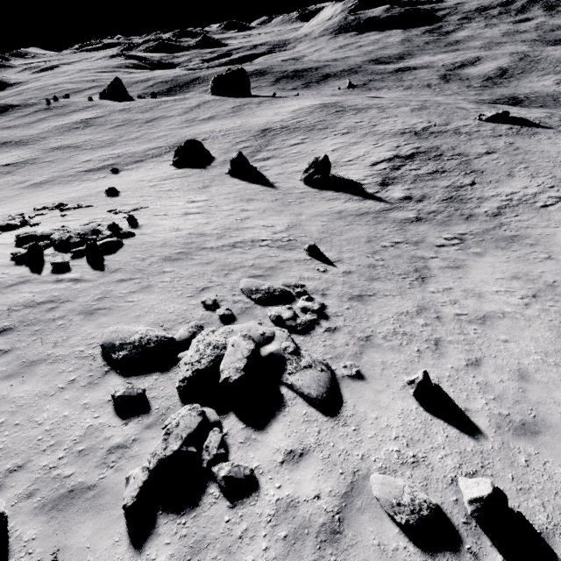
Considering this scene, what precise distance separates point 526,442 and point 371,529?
420 centimetres

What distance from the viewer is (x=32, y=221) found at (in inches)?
760

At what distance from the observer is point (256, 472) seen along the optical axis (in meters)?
5.25

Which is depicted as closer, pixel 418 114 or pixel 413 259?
pixel 413 259

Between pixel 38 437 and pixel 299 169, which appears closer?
pixel 38 437

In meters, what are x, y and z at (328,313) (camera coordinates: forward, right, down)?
(9.91, 1.69, 1.16)

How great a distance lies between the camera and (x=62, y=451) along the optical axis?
5406mm

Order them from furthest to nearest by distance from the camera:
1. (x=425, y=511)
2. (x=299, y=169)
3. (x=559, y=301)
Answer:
(x=299, y=169), (x=559, y=301), (x=425, y=511)

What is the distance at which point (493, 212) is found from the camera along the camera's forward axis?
18438 millimetres

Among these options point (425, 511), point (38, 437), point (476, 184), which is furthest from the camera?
point (476, 184)

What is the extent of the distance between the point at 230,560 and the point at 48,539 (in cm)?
284

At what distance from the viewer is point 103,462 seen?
17.3 feet

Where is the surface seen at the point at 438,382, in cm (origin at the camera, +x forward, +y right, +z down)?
(746, 421, 271)

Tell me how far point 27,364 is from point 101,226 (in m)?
10.8

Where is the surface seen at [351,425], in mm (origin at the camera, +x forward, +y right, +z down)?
(6215, 1583, 3214)

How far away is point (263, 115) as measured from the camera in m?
52.6

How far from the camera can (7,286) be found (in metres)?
10.4

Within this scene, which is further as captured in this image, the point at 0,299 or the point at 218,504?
the point at 0,299

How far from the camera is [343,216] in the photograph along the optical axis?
18.5 metres

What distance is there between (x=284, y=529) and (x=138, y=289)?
29.1 ft

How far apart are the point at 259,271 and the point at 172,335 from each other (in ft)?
16.2

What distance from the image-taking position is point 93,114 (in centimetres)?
7731

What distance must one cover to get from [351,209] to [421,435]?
15.9m
